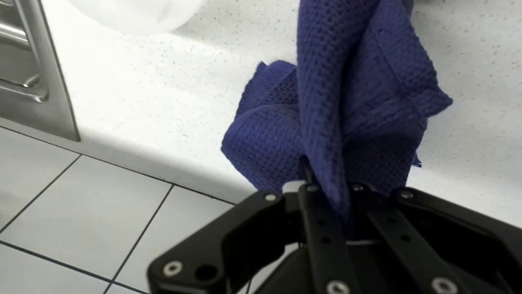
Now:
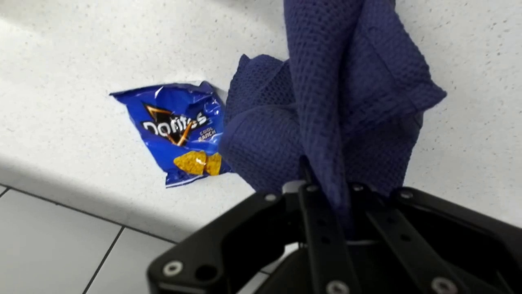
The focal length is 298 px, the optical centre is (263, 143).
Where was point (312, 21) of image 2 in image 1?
moved
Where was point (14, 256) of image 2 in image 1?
hidden
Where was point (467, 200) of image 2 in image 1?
out of view
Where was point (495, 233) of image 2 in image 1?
on the gripper
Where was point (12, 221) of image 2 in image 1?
[183, 213]
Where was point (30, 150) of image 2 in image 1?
[198, 152]
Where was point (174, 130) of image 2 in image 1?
hidden
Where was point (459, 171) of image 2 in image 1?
out of view
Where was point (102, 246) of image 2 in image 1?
hidden
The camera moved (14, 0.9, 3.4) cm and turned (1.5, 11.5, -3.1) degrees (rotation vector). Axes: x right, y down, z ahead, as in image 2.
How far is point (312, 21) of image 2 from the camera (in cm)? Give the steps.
Match in image 1: it moved, so can't triangulate
Depth by eye ~ 14.2 cm
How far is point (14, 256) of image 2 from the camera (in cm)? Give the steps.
Match in image 1: hidden, so can't triangulate
Depth by eye ~ 45.1 cm
